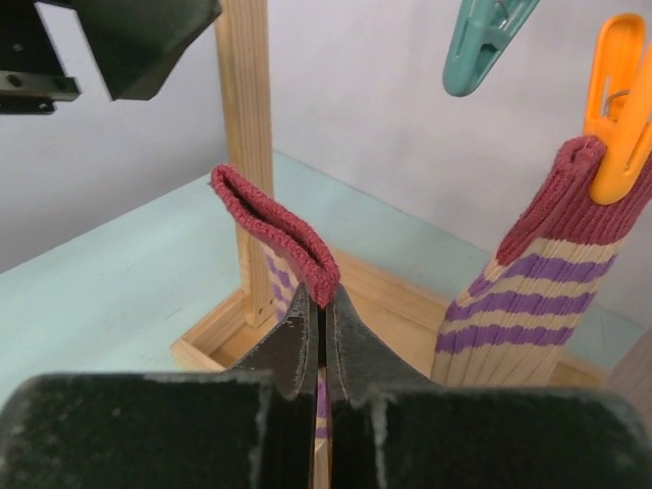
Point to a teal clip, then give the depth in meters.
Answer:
(482, 36), 0.162 meters

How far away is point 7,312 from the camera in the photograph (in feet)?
1.856

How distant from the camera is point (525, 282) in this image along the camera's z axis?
17.2 centimetres

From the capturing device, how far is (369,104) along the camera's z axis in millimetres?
679

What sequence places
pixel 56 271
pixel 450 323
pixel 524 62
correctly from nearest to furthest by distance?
1. pixel 450 323
2. pixel 524 62
3. pixel 56 271

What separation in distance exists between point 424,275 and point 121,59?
50.3 centimetres

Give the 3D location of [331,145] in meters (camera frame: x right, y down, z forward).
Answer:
(0.010, -0.176, 0.778)

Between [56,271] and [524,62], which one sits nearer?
[524,62]

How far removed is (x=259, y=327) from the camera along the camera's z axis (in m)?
0.546

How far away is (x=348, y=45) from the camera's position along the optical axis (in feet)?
2.133

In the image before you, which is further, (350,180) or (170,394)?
(350,180)

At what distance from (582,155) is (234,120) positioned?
297 millimetres

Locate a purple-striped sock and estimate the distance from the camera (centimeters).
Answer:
(543, 275), 17.0 centimeters

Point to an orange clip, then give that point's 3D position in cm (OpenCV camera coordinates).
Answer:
(630, 102), at (9.4, -4.4, 13.5)

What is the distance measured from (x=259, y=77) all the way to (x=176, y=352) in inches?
11.46

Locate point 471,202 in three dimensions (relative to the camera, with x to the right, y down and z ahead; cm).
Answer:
(21.3, -6.2, 64.4)

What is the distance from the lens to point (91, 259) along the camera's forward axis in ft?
2.114

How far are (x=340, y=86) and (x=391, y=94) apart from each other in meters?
0.096

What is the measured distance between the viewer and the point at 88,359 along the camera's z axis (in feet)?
1.687

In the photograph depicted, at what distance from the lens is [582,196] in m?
0.148
